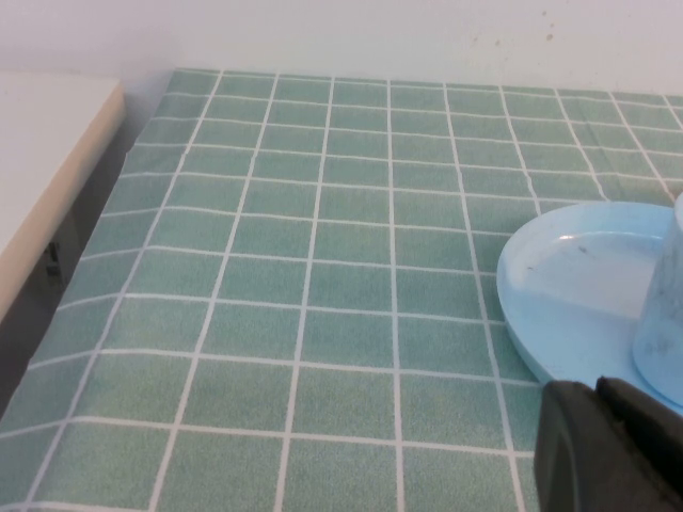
Give a pixel on the cup, and its distance along the optical axis in cm. Not visible? Then just say "missing". column 664, row 308, 33.2 cm
What is the depth value of point column 474, row 272 (cm)? 40.9 cm
